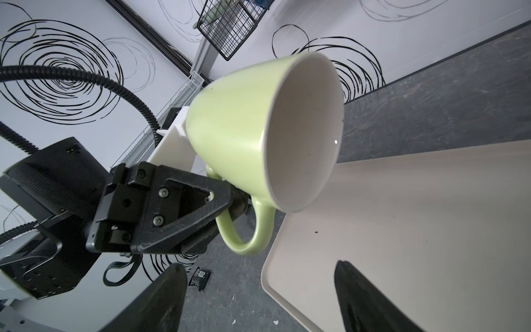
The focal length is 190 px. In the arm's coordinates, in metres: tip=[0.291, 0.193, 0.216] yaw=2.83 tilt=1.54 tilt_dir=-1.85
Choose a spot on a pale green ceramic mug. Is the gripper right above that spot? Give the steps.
Pale green ceramic mug: pixel (264, 118)
Going straight down, the gripper lands: below the image
Error right in the image: about 0.051 m
Error up in the image: about 0.018 m
Image right, in the arm's axes = (cos(yaw), sin(yaw)) = (cos(2.83), sin(2.83)) = (-0.952, 0.307)
Image up, in the arm's axes = (-sin(yaw), cos(yaw)) = (-0.307, -0.952)
Move = error right * image right + error up * image up = 0.051 * (-0.952, 0.307) + 0.018 * (-0.307, -0.952) = (-0.054, -0.001) m
Target = tip + move = (0.291, 0.193) + (-0.054, -0.001) = (0.237, 0.192) m
Distance to move = sqrt((-0.054)^2 + (-0.001)^2) = 0.054 m
Lined up (within 0.02 m)? 0.054 >= 0.02, so no
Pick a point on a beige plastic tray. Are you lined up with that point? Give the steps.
Beige plastic tray: pixel (426, 218)
Going straight down, the gripper lands: below the image
Error right in the image: about 0.088 m
Error up in the image: about 0.116 m
Image right, in the arm's axes = (cos(yaw), sin(yaw)) = (cos(2.83), sin(2.83)) = (-0.952, 0.307)
Image up, in the arm's axes = (-sin(yaw), cos(yaw)) = (-0.307, -0.952)
Move = error right * image right + error up * image up = 0.088 * (-0.952, 0.307) + 0.116 * (-0.307, -0.952) = (-0.119, -0.083) m
Target = tip + move = (0.291, 0.193) + (-0.119, -0.083) = (0.172, 0.110) m
Distance to move = sqrt((-0.119)^2 + (-0.083)^2) = 0.145 m
Lined up (within 0.02 m)? 0.145 >= 0.02, so no
